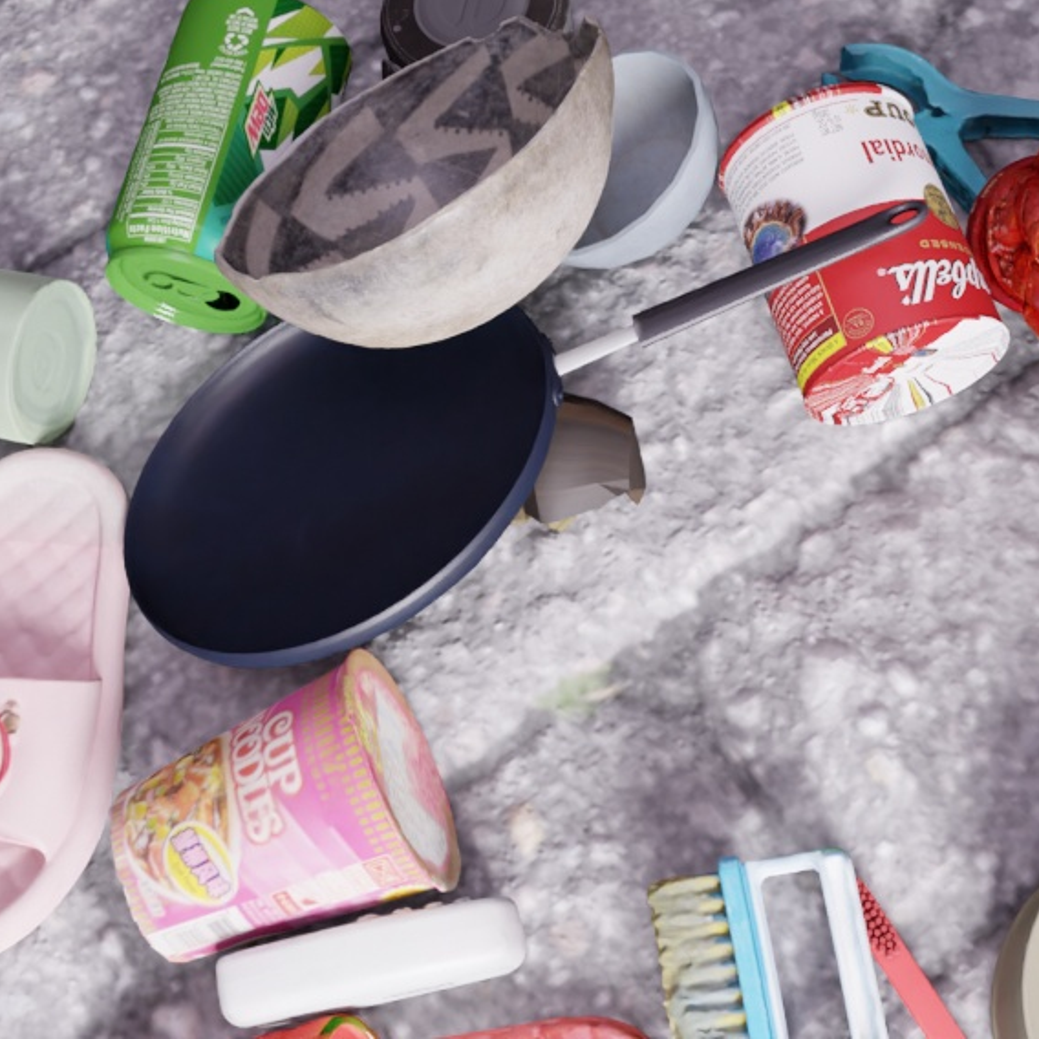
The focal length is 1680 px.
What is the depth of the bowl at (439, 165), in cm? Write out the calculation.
Edges: (224, 276), (611, 53)
Real size across the view: about 18.2 cm
Apparent size = sqrt((611 - 224)^2 + (276 - 53)^2) = 447 px
Depth = focal length * real size / apparent size = 1680 * 18.2 / 447 = 68.4 cm
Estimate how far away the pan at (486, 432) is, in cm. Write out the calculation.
Edges: (147, 619), (916, 204)
Real size across the view: about 35.4 cm
Apparent size = sqrt((916 - 147)^2 + (619 - 204)^2) = 874 px
Depth = focal length * real size / apparent size = 1680 * 35.4 / 874 = 68.0 cm
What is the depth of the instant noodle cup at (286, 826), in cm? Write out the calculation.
Edges: (114, 865), (434, 759)
Real size across the view: about 12.9 cm
Apparent size = sqrt((434 - 114)^2 + (865 - 759)^2) = 337 px
Depth = focal length * real size / apparent size = 1680 * 12.9 / 337 = 64.3 cm
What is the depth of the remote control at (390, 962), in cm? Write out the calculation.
Edges: (219, 999), (522, 929)
Real size across the view: about 11.6 cm
Apparent size = sqrt((522 - 219)^2 + (999 - 929)^2) = 311 px
Depth = focal length * real size / apparent size = 1680 * 11.6 / 311 = 62.7 cm
